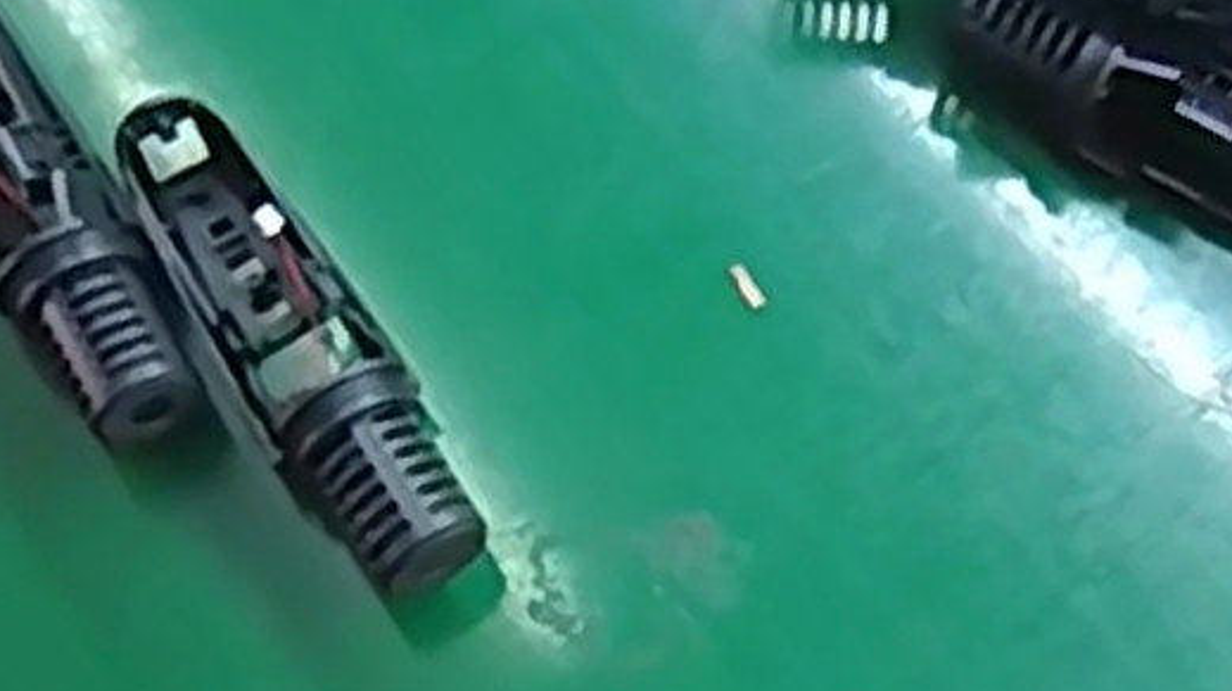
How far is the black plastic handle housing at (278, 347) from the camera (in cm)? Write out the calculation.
Endpoints: (126, 116), (456, 576)
Physical size ≈ 11.7 cm
Size in the image = sqrt((456 - 126)^2 + (576 - 116)^2) = 566 px
Focal length ≈ 1780 px
Depth = focal length * physical size / size in the image = 1780 * 11.7 / 566 = 36.8 cm
